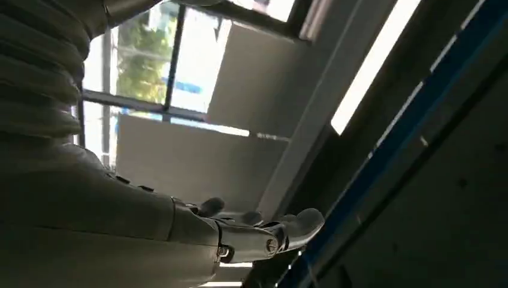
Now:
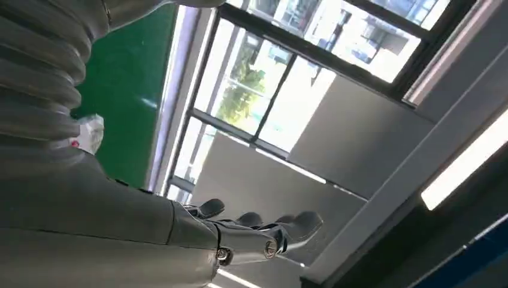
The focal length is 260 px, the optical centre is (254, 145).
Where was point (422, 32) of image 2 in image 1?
out of view
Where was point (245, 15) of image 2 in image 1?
out of view
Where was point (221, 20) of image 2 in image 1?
out of view
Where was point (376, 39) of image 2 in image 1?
out of view
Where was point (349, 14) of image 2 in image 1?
out of view
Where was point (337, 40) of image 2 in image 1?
out of view
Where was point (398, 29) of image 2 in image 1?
out of view
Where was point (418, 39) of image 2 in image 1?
out of view
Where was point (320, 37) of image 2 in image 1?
out of view
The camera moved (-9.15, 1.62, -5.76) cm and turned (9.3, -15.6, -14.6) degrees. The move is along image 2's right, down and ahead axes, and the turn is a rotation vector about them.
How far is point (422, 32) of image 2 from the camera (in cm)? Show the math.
Same point in image 1: out of view, so can't triangulate
Depth ≈ 230.0 cm
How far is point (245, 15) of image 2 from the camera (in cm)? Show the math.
Same point in image 1: out of view, so can't triangulate
Depth ≈ 247.0 cm
